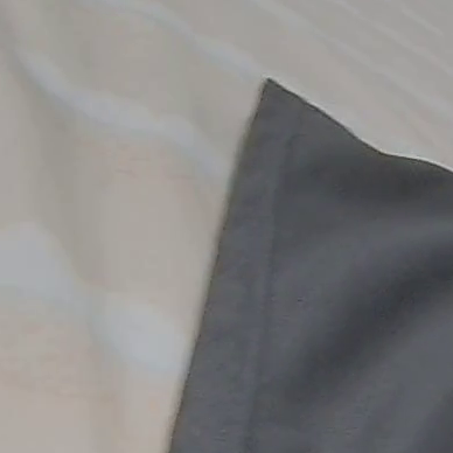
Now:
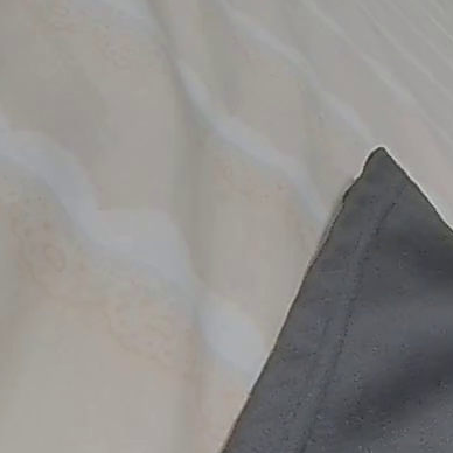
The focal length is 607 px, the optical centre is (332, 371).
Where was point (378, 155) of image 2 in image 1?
[269, 88]
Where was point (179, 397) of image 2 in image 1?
[94, 422]
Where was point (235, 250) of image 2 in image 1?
[126, 237]
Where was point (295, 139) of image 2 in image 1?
[175, 95]
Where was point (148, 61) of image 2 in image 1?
out of view
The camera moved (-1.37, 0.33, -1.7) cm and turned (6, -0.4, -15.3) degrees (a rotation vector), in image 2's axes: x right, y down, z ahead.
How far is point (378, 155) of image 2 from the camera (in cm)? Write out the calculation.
Same point in image 1: (269, 88)
Lens distortion: too large to triangulate
Depth ≈ 22.1 cm
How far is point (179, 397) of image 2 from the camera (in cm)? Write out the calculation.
Same point in image 1: (94, 422)
Lens distortion: too large to triangulate
Depth ≈ 12.4 cm
